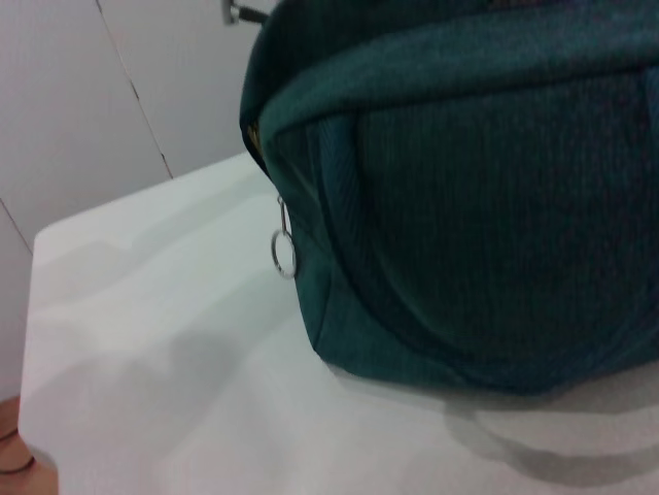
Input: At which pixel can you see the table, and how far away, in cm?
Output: (135, 340), 45.1 centimeters
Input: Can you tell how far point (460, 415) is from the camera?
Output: 32.1 centimeters
